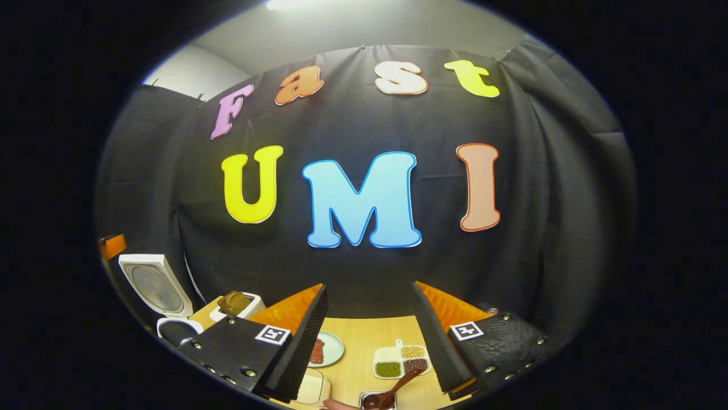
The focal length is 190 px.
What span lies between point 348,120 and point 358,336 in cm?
78.1

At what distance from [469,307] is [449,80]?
770mm

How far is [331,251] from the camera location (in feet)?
1.706

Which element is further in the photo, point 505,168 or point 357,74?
point 357,74

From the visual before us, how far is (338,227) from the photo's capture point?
1.678 ft

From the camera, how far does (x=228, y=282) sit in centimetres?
55.3

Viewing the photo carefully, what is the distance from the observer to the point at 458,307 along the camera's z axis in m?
0.090

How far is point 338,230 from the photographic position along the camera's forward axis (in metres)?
0.512

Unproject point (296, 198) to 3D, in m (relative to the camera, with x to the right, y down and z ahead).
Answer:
(-0.211, -0.034, 0.528)

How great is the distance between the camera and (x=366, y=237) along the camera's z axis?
1.644 ft

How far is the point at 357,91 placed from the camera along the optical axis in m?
0.506

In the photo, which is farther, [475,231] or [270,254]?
[270,254]

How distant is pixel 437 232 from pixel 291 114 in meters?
0.652

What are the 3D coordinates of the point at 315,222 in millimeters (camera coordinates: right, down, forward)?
(-146, 49, 519)

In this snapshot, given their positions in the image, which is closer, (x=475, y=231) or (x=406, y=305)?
(x=475, y=231)

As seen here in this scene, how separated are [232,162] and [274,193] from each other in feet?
0.855

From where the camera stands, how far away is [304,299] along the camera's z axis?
112 mm
